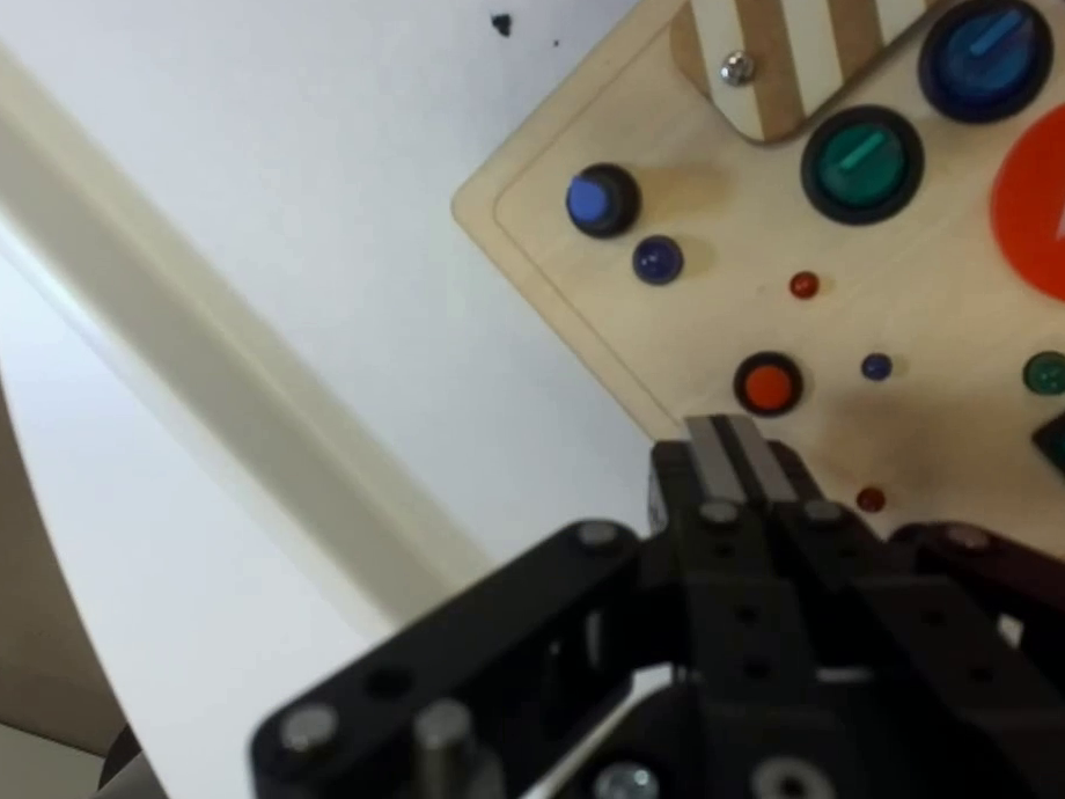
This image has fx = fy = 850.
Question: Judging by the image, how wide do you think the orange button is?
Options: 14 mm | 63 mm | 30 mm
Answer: 14 mm

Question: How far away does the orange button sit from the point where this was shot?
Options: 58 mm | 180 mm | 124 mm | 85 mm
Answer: 180 mm

